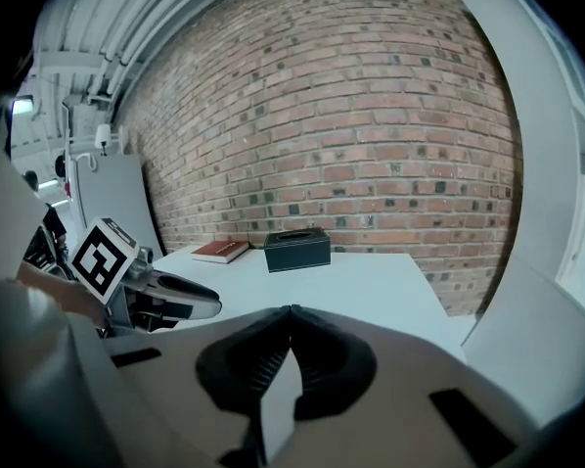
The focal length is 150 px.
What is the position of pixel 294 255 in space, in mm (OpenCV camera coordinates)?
(7, 64, 446)

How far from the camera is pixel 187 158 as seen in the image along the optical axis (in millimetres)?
652

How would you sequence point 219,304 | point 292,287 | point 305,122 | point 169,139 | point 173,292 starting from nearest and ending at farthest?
point 173,292 < point 219,304 < point 292,287 < point 305,122 < point 169,139

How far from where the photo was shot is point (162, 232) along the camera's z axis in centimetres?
96.8

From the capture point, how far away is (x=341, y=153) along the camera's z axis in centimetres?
44.3

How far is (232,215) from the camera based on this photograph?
674 millimetres

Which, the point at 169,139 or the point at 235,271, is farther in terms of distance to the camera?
the point at 169,139

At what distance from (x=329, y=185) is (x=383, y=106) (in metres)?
0.332

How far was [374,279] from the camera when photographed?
359 millimetres

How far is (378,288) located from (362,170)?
1.194ft

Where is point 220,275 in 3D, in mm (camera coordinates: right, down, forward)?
(-254, 147, 484)

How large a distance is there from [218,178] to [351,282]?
0.690 meters

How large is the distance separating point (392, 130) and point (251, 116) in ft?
1.700

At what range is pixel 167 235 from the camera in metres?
0.949

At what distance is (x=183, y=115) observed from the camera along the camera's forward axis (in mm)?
571

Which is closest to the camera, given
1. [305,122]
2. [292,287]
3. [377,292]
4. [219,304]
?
[219,304]

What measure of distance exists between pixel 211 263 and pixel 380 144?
2.546 ft

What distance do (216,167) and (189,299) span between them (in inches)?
25.63

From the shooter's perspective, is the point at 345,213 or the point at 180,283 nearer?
the point at 180,283

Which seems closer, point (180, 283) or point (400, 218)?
point (180, 283)

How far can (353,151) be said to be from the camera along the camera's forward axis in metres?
0.428

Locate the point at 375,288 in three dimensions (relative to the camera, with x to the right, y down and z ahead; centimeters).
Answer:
(20.4, 13.5, 32.6)

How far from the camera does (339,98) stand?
0.376m
